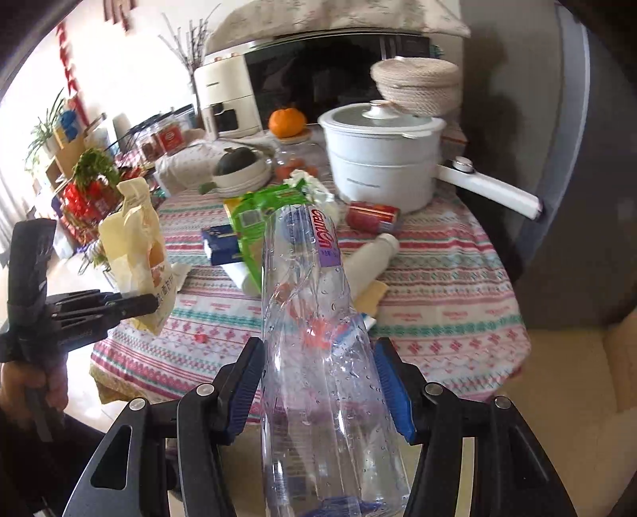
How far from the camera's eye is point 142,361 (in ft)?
1.011

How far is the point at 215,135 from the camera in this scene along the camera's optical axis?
1.976 feet

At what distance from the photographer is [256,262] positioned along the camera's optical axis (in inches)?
12.78

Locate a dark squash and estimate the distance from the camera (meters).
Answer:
[238,167], 0.532 meters

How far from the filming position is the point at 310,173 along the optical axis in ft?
1.787

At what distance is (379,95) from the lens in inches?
17.49

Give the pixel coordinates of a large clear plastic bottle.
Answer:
(314, 330)

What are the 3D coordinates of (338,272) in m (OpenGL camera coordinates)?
(0.011, 0.005, -0.147)

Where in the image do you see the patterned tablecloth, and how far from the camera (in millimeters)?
(445, 274), 341 millimeters

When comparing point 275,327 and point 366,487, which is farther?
point 275,327

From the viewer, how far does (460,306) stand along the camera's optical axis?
302 mm

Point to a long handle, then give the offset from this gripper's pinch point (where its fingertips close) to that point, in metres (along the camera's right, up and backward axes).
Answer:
[499, 189], offset (0.298, 0.187, -0.179)

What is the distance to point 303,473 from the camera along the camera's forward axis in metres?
0.070

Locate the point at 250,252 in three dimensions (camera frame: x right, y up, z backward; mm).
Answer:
(-97, 38, -330)

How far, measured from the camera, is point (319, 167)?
532 millimetres

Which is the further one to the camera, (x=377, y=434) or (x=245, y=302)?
(x=245, y=302)

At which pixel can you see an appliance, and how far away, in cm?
(223, 92), 53.0 cm

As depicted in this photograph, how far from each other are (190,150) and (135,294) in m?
0.728

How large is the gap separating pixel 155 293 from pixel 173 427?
0.610 ft

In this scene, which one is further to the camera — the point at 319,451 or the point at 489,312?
the point at 489,312

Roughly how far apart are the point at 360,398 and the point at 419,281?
0.285 m

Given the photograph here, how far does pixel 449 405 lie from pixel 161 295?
255 mm

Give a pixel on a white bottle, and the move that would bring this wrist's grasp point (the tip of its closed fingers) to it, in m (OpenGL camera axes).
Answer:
(370, 261), offset (0.068, 0.062, -0.204)
